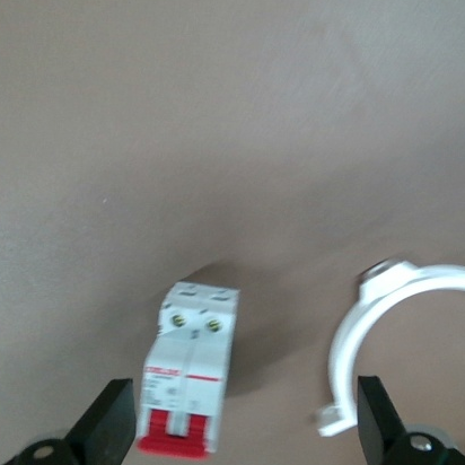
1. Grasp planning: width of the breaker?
About 0.037 m across.
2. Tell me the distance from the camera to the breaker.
I'd estimate 0.200 m.
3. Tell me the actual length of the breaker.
About 0.085 m.
